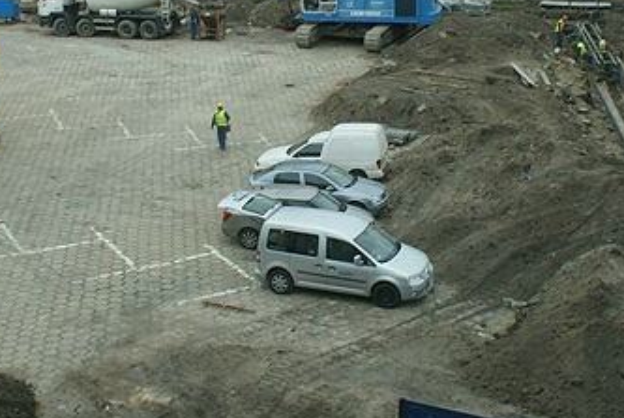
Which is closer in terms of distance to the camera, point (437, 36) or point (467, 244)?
point (467, 244)

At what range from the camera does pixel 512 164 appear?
22.0 meters

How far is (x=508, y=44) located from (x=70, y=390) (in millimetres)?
24578

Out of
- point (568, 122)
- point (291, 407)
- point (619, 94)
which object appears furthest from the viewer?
point (619, 94)

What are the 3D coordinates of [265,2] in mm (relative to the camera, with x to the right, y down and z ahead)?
(-1855, -8158, 45081)

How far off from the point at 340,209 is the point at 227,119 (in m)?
7.23

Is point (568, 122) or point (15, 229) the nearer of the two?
point (15, 229)

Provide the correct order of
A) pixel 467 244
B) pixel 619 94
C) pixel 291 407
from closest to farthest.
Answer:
1. pixel 291 407
2. pixel 467 244
3. pixel 619 94

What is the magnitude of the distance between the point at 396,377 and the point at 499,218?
5226 mm

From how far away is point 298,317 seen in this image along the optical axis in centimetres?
1776

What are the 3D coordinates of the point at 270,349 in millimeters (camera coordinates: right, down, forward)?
(-586, 1996, 16654)

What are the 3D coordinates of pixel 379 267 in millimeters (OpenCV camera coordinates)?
(1048, 891, 17917)

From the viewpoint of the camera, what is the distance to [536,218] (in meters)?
19.4

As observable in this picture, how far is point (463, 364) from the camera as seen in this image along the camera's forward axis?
1613 cm

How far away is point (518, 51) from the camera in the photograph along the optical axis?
3635 cm

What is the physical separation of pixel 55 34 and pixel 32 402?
95.9 ft

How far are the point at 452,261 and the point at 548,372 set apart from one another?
171 inches

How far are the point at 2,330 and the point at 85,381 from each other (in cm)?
230

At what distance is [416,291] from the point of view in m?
18.0

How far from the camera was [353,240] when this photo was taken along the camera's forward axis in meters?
18.0

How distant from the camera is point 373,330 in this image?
56.7 ft

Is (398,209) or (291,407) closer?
(291,407)

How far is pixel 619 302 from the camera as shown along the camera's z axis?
15536 millimetres
